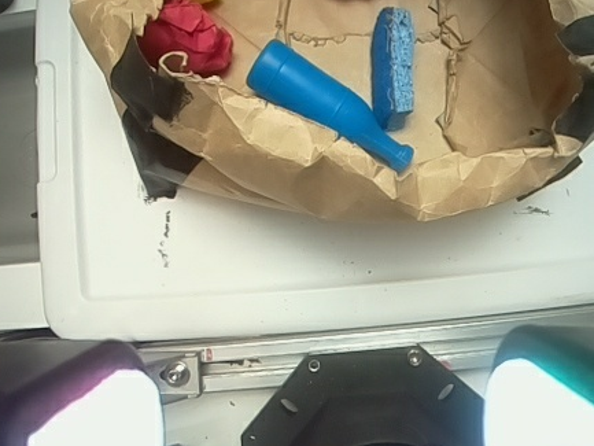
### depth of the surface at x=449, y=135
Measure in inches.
11.3 in

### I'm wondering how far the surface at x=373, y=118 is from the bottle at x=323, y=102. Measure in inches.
1.4 in

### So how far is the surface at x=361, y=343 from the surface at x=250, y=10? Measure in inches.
9.0 in

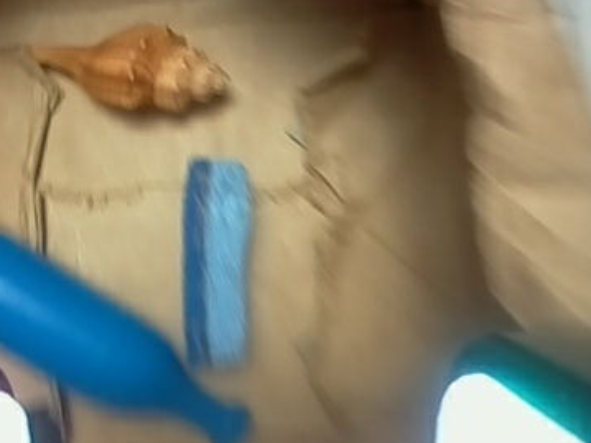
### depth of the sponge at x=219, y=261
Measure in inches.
7.0 in

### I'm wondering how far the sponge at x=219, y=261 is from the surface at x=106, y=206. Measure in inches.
1.9 in

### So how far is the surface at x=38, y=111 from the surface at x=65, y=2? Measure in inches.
1.7 in

